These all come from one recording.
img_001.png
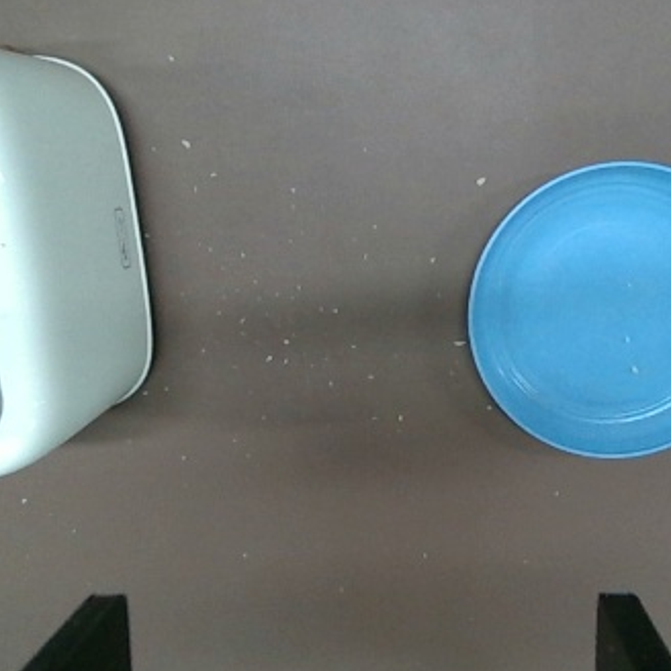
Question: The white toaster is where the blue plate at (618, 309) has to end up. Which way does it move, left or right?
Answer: left

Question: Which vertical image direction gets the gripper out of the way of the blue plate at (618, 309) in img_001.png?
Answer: down

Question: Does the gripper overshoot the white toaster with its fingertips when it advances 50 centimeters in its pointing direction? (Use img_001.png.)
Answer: yes

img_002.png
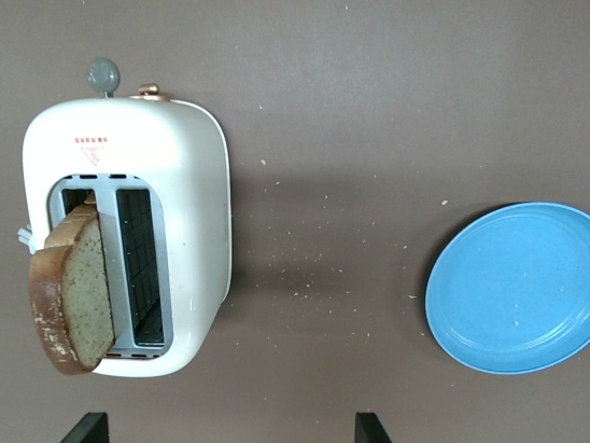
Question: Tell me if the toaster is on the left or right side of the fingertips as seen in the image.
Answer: left

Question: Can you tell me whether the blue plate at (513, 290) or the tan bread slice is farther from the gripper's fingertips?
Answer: blue plate

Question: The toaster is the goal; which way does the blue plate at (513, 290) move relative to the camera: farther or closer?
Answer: closer

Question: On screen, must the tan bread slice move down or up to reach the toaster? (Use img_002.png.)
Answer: up

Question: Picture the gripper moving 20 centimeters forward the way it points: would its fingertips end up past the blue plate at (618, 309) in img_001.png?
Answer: no

